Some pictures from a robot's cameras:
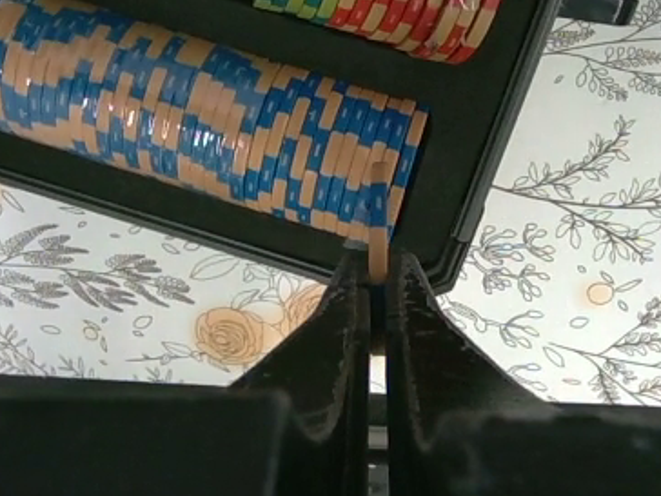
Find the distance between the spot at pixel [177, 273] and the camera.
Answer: Roughly 0.270 m from the viewpoint.
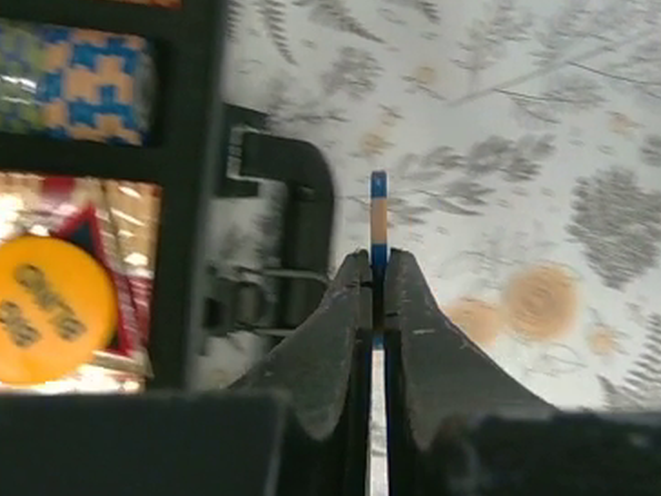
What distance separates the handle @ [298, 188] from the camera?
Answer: About 0.304 m.
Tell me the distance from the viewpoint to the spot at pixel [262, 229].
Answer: That's 0.327 m.
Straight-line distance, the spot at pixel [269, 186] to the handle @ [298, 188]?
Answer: About 0.025 m.
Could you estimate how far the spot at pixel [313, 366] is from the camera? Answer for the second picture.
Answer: It's about 0.089 m away.
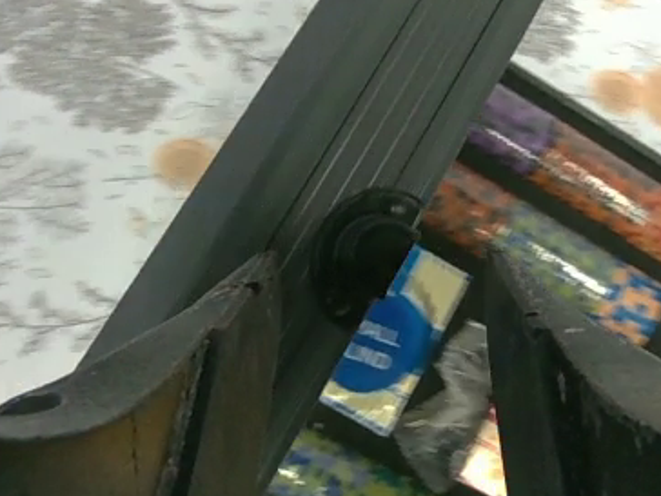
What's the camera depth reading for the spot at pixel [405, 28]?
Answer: The spot at pixel [405, 28] sits about 0.168 m away.
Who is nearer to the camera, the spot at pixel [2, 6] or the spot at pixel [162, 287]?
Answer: Going with the spot at pixel [162, 287].
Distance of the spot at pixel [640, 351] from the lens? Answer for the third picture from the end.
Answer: It's about 0.252 m away.
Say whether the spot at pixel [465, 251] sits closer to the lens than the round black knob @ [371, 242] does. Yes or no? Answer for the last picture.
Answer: no
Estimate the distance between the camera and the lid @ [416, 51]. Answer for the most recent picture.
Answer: Its depth is about 0.169 m.
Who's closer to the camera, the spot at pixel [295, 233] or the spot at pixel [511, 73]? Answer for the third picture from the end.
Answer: That's the spot at pixel [511, 73].
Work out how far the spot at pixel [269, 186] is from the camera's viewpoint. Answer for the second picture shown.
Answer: Its depth is about 0.324 m.
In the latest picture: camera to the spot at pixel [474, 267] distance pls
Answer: It's about 0.376 m away.
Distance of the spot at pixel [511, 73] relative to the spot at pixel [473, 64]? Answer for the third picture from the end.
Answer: Roughly 0.009 m.
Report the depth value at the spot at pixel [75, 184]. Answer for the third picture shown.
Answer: The spot at pixel [75, 184] sits about 0.411 m away.
